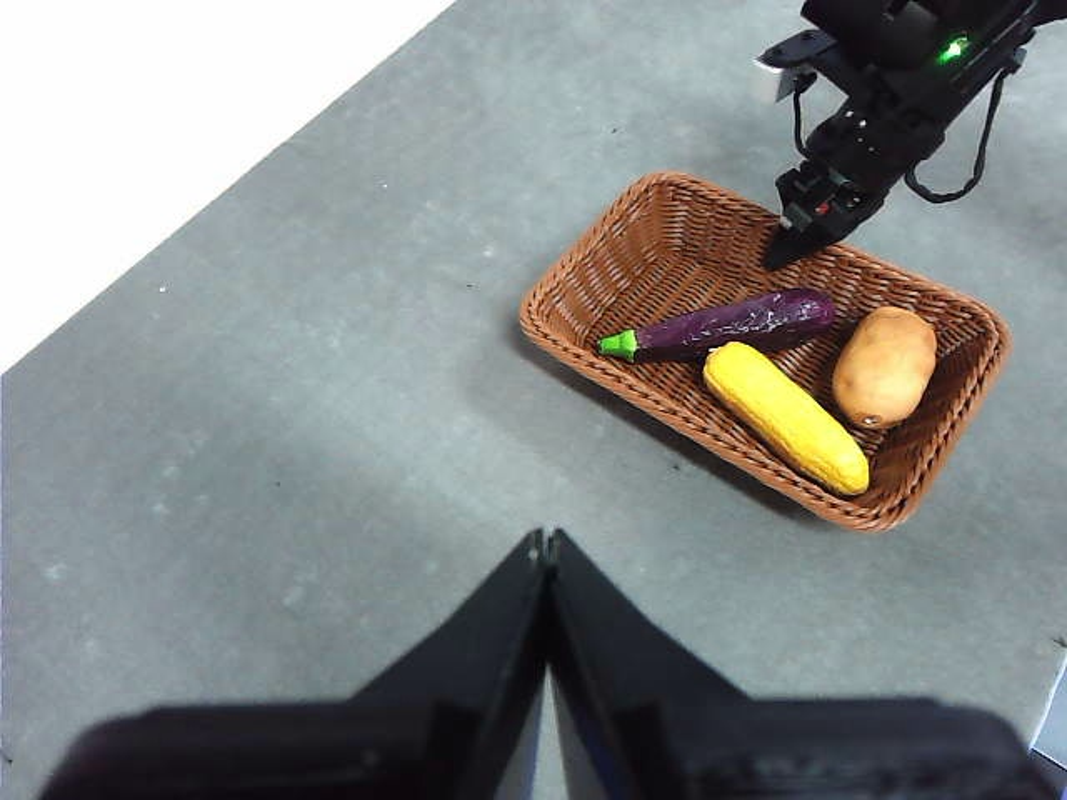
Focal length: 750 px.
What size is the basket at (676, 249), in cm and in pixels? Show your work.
Real span ≈ 28.4 cm
Opposite edges: (592, 228), (954, 441)
Span in pixels = sqrt((954 - 592)^2 + (441 - 228)^2) = 420 px
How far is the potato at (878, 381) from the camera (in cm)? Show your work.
Real span ≈ 8.8 cm
Opposite edges: (857, 423), (913, 312)
Span in pixels = sqrt((913 - 857)^2 + (423 - 312)^2) = 124 px
Distance from the camera = focal length * real span / span in pixels = 750 * 8.8 / 124 = 53.2 cm
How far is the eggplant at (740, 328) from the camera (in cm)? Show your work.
Real span ≈ 15.8 cm
Opposite edges: (614, 356), (832, 308)
Span in pixels = sqrt((832 - 614)^2 + (356 - 308)^2) = 223 px
Distance from the camera = focal length * real span / span in pixels = 750 * 15.8 / 223 = 53.1 cm
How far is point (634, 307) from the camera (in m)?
0.609
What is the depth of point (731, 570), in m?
0.499
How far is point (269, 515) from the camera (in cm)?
56.1
